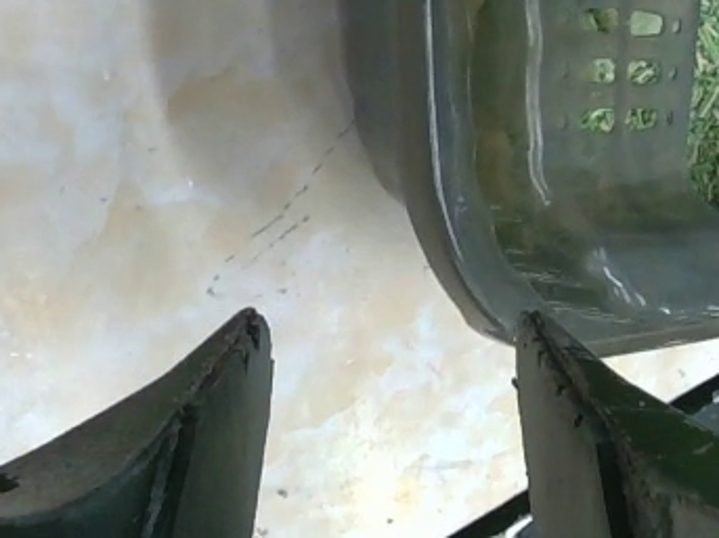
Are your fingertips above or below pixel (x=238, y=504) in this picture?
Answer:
above
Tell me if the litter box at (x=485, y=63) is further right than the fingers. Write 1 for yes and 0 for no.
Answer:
1
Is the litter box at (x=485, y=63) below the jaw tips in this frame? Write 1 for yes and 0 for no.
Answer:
0
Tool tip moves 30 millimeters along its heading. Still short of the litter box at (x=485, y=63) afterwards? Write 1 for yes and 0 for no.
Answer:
1
